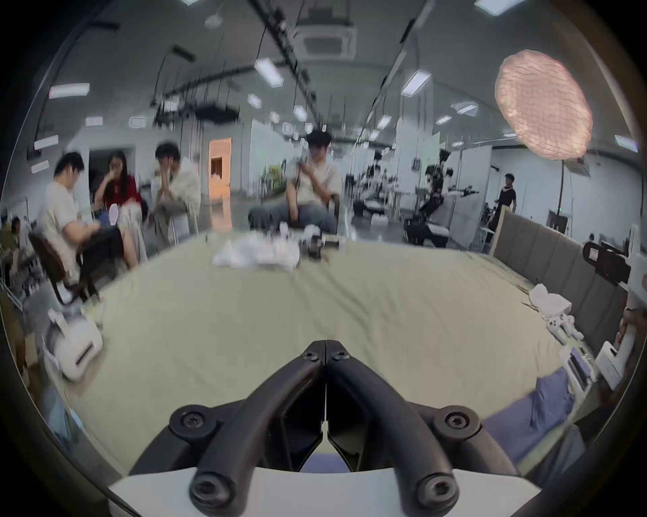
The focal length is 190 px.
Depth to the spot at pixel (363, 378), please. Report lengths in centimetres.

7.1 centimetres.

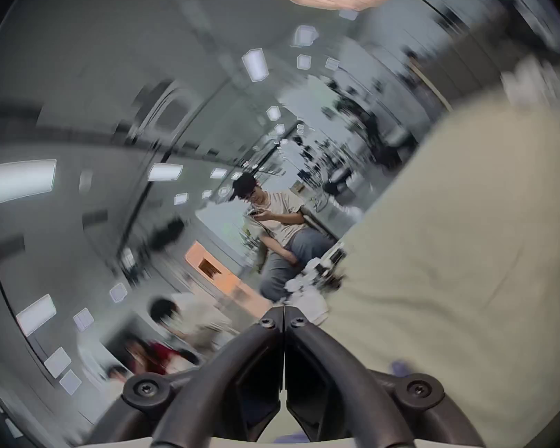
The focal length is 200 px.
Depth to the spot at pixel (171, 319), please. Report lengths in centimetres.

160.5 centimetres.

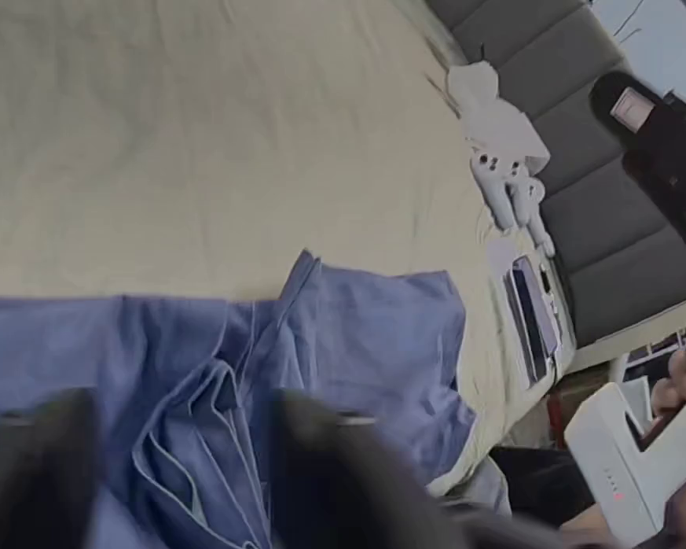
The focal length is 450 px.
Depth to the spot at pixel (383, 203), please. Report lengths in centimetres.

44.9 centimetres.

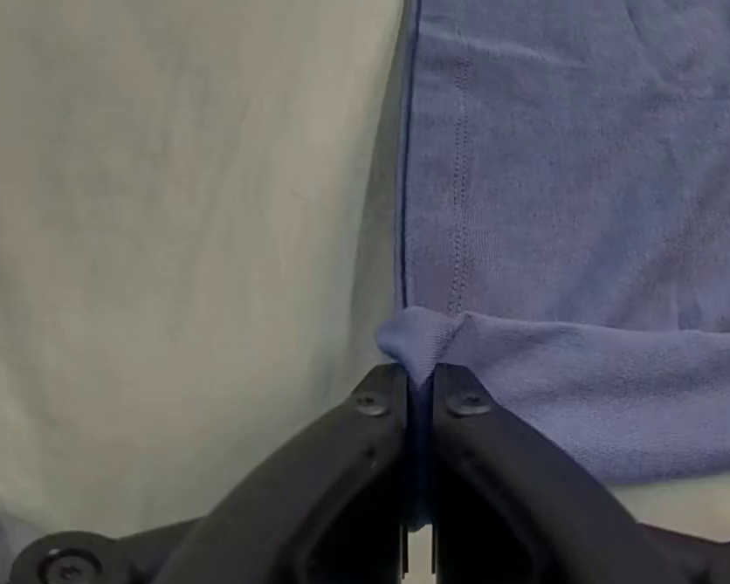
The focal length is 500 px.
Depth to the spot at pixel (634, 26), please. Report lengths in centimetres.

17.1 centimetres.

